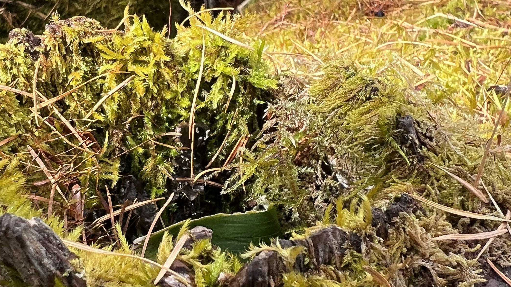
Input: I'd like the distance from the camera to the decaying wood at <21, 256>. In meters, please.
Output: ~0.161m.
